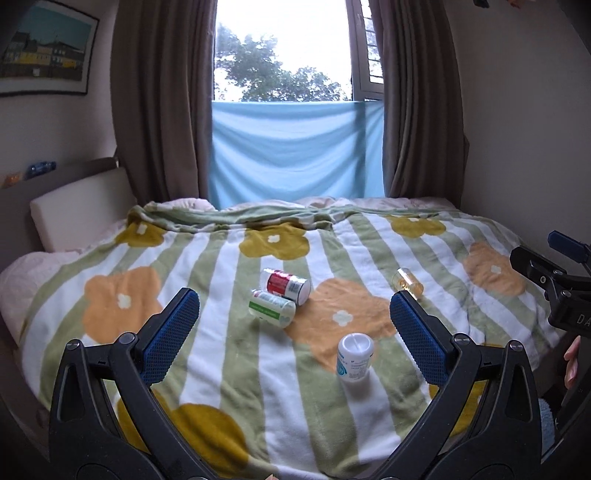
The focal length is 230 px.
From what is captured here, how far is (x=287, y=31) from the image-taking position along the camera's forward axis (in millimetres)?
1004

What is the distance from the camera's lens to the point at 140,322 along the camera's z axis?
0.397m

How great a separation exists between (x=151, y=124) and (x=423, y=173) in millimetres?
1552

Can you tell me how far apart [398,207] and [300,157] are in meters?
0.616

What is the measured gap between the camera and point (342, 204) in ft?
3.423

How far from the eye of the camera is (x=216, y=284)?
1.898ft

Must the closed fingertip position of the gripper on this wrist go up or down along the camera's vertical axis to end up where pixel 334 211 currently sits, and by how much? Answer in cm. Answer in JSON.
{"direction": "up", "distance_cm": 9.8}

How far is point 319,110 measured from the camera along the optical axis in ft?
3.939

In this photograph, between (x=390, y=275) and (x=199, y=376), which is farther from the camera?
(x=390, y=275)

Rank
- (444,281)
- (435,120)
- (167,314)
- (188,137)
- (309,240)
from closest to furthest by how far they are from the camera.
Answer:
(167,314) → (444,281) → (309,240) → (188,137) → (435,120)

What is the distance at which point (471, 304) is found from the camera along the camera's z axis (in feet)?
1.435

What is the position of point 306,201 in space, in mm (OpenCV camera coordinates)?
(55, -127, 1131)

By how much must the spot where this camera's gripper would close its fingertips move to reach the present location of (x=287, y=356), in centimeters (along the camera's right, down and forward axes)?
(-1.3, 20.6, 24.5)

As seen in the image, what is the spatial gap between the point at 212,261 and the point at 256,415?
47.9 cm

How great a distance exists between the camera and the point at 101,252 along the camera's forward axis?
1.817 feet

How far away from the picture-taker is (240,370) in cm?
33.9

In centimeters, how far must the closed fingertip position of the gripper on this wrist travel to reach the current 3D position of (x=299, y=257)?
57.9

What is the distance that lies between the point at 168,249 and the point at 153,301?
0.252 m

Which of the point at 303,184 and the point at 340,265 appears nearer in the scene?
the point at 340,265

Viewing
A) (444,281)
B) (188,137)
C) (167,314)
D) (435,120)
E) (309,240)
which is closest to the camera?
(167,314)

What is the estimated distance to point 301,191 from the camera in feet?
4.421

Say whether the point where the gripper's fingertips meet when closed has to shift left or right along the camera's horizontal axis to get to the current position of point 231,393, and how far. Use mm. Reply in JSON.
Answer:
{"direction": "left", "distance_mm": 104}

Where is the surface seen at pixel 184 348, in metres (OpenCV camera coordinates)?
(-0.222, 0.244, 0.369)

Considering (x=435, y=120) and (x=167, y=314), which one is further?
(x=435, y=120)

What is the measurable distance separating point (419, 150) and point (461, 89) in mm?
570

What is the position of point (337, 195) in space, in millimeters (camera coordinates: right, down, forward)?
(263, -197, 1390)

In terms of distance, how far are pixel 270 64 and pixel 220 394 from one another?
1.466 meters
